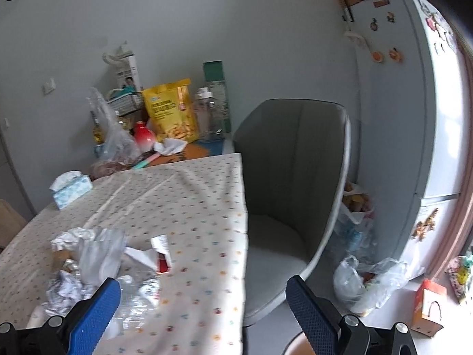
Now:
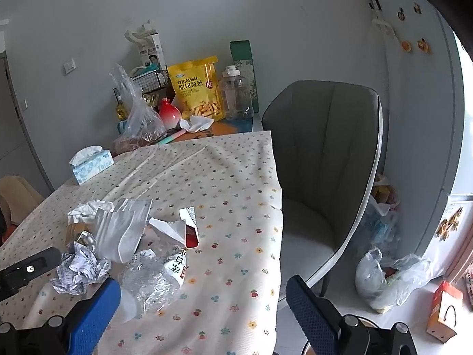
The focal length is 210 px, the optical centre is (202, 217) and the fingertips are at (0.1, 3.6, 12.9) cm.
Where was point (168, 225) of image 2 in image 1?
[141, 253]
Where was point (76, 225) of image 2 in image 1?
[60, 253]
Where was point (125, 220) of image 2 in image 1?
[105, 249]
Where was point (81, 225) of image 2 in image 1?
[65, 252]
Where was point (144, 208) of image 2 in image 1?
[121, 238]
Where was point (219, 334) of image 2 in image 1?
[189, 345]
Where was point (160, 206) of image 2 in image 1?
[135, 233]
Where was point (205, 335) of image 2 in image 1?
[177, 347]
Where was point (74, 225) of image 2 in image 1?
[59, 253]
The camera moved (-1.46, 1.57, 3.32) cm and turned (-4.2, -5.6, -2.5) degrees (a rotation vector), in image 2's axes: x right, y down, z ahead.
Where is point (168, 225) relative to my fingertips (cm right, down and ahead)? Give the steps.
Match in image 1: (141, 253)
Lens distortion: too large to triangulate
Depth by eye ≈ 24.4 cm
Right of the camera = (x − centre x) × depth / focal length = (168 − 202) × 24.4 / 210 = -4.0 cm
Down from the camera = (y − centre y) × depth / focal length = (225 − 217) × 24.4 / 210 = 0.9 cm
Offset = (right, down, depth) − fingertips = (-4.0, 0.9, 24.4) − (0.1, 3.6, 12.9) = (-4.1, -2.7, 11.5) cm
Between the fingers? no
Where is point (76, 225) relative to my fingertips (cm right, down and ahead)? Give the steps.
Match in image 1: (60, 253)
Lens distortion: too large to triangulate
Depth by eye ≈ 29.5 cm
Right of the camera ≈ -20.4 cm
Down from the camera ≈ 1.3 cm
Offset = (right, down, depth) − fingertips = (-20.4, 1.3, 29.5) − (0.1, 3.6, 12.9) = (-20.5, -2.3, 16.6) cm
Between the fingers? no
